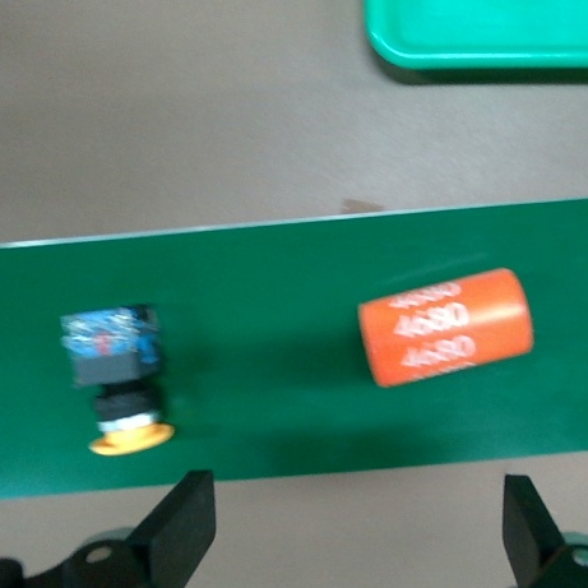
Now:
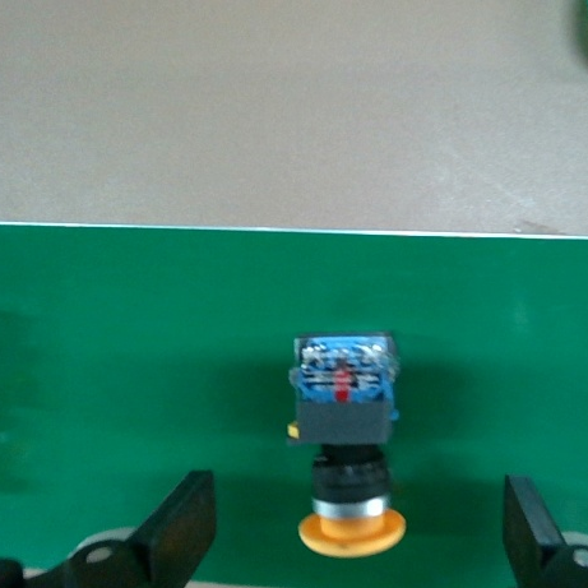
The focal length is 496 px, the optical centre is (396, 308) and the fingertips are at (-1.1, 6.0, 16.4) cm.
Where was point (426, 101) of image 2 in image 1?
[263, 113]
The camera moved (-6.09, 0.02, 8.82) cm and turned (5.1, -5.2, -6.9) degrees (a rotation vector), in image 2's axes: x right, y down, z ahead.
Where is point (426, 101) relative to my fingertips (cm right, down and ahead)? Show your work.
Same point in image 1: (263, 113)
Lens distortion: small
Corrected for the turn = (263, 113) rotated by (-5.1, 5.2, 6.9) degrees = (334, 154)
Disparity in x = 334 - 426 = -92 px
Pixels from centre = 334 - 396 = -62 px
Depth = (focal length * move right - pixels from centre * move ahead) / disparity = (496 * (-6.09) - (-62) * 8.82) / (-92) = (-3020.64 - (-546.84)) / (-92) = -2473.8 / (-92) = 26.9 cm
Right of the camera = (x - centre x) * depth / focal length = (426 - 396) * 26.9 / 496 = 1.6 cm
Down from the camera = (y - centre y) * depth / focal length = (101 - 308) * 26.9 / 496 = -11.2 cm
Offset = (right, down, depth) - fingertips = (1.6, -11.2, 26.9) - (-1.1, 6.0, 16.4) = (2.7, -17.2, 10.5) cm
If I closed now, would that point be between the fingertips? no
